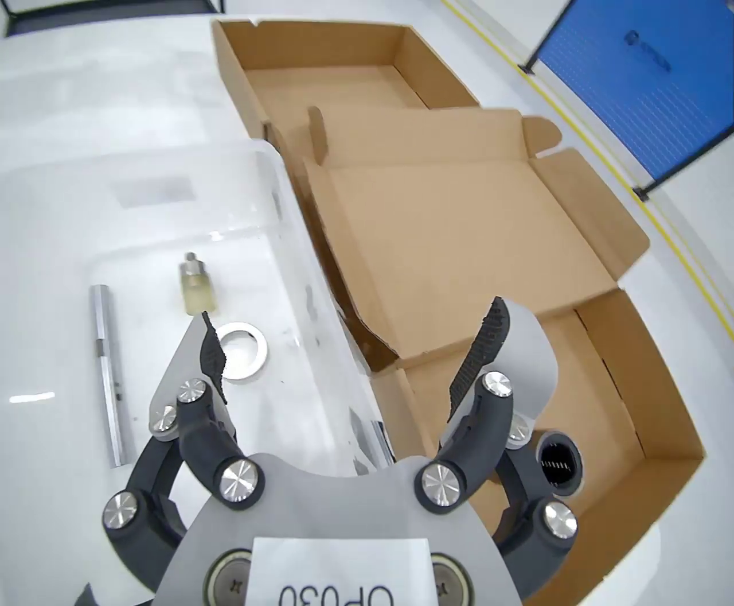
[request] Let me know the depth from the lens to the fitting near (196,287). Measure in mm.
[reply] 249 mm
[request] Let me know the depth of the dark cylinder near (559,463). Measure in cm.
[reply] 22 cm
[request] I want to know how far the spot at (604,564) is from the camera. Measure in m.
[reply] 0.20 m
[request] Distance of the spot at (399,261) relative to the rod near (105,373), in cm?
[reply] 27 cm
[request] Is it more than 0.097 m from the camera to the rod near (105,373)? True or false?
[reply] true
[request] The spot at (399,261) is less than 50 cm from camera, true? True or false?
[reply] true
